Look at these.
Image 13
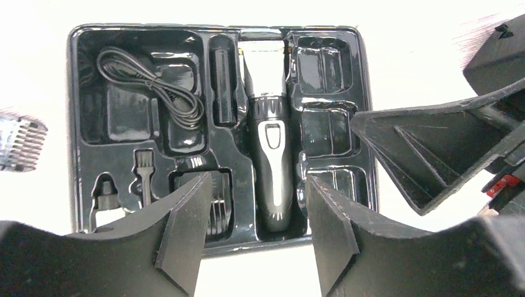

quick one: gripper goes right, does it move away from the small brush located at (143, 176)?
yes
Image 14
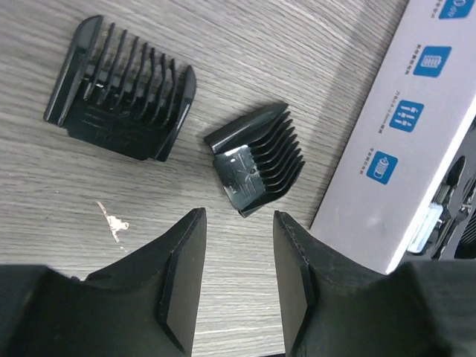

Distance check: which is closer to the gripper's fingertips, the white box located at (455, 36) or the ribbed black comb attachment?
the ribbed black comb attachment
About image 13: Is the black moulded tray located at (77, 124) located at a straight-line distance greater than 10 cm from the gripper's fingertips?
yes
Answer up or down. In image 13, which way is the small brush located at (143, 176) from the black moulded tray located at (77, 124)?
down
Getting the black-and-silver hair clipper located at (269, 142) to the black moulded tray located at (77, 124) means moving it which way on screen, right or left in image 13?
left
